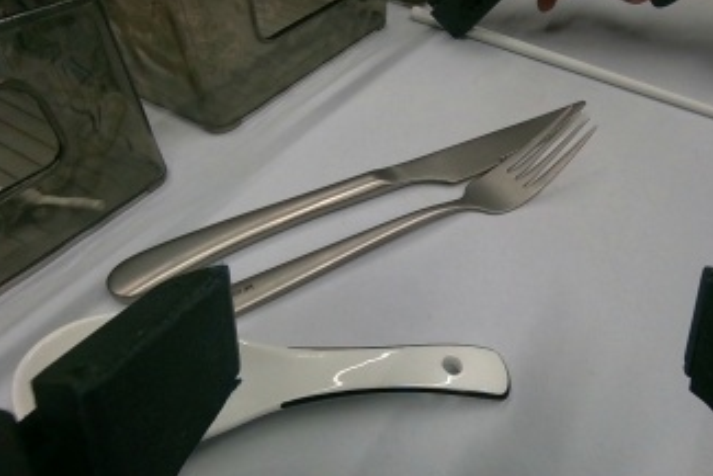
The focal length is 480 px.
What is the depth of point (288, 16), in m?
0.230
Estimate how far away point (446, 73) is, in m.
0.276
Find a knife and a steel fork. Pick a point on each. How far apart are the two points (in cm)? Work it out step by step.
Knife: at (466, 159), depth ≈ 22.0 cm
Steel fork: at (499, 191), depth ≈ 20.9 cm
Difference in the image plane ≈ 2.1 cm
Depth difference = 22.0 − 20.9 = 1.1 cm
Distance = √(difference in the image plane² + depth difference²) = √(2.1² + 1.1²) = 2.4 cm
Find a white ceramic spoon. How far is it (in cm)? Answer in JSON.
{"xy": [290, 376], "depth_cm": 15.0}
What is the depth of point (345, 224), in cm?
19.3
